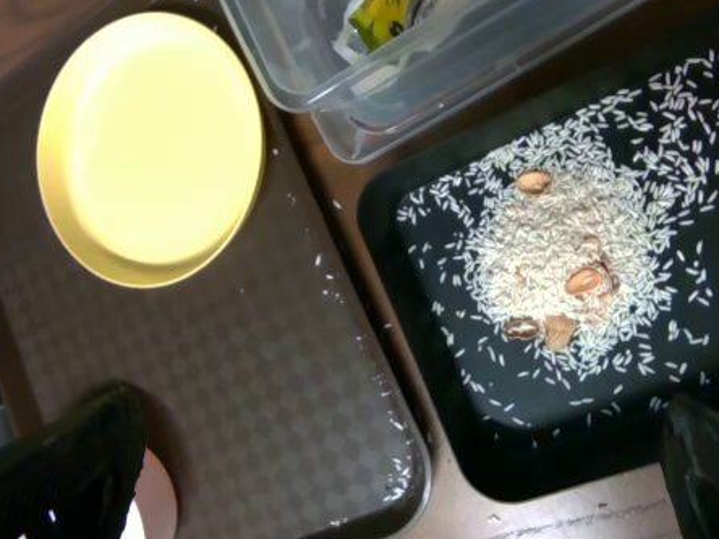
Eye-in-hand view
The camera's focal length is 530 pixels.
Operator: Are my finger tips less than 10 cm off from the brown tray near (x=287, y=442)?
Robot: nope
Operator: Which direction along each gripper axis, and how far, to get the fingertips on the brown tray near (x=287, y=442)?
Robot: left by 7.2 cm, down by 18.9 cm, forward by 18.7 cm
